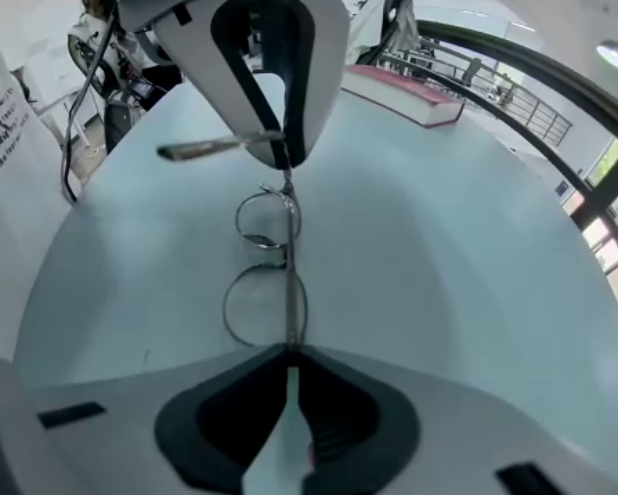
Depth reading at the spot at pixel column 318, row 55 in centimetres?
Answer: Approx. 8.7 centimetres
How far is the spot at pixel column 375, row 78 away from the spot at pixel column 362, row 205 in centimetres?
Answer: Approx. 36.1 centimetres
Tell me if the red booklet is beyond 20 centimetres from the camera. Return a boolean. Don't guess: give "N/A" if it isn't shown.
Answer: True
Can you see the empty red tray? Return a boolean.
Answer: False
